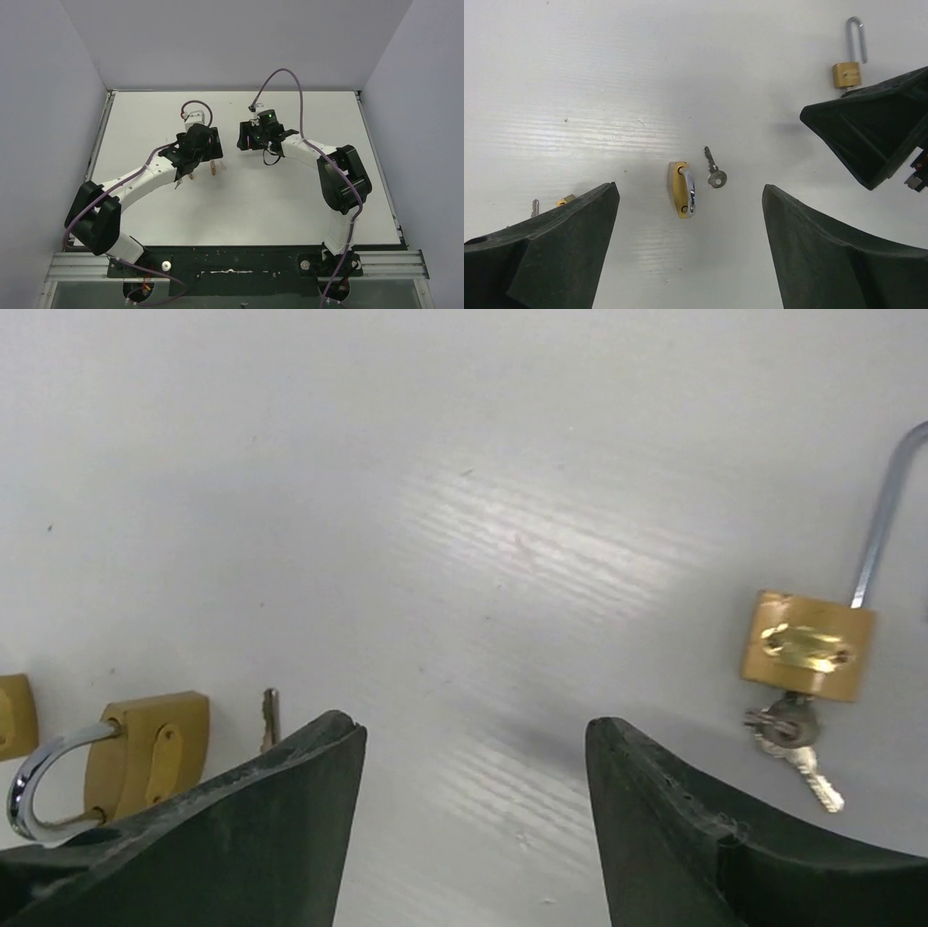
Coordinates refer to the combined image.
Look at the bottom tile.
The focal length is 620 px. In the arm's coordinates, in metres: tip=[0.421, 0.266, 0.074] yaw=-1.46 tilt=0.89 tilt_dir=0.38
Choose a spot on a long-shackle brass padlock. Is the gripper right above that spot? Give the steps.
Long-shackle brass padlock: pixel (808, 644)
Spot straight below the gripper: (527, 701)
Gap right in the picture ≈ 0.082 m
Gap up in the picture ≈ 0.020 m
Picture right, in the arm's axes = (cos(yaw), sin(yaw)) = (cos(-1.46), sin(-1.46)) = (0.111, -0.994)
Picture up, in the arm's axes = (-sin(yaw), cos(yaw)) = (0.994, 0.111)
Move = gap right × picture right + gap up × picture up = 0.082 × (0.111, -0.994) + 0.020 × (0.994, 0.111) = (0.029, -0.079) m
Target = tip + move = (0.421, 0.266) + (0.029, -0.079) = (0.450, 0.187) m
Length of the move = √(0.029² + (-0.079)²) = 0.084 m
Lined up (within 0.02 m)? 0.084 ≥ 0.02, so no
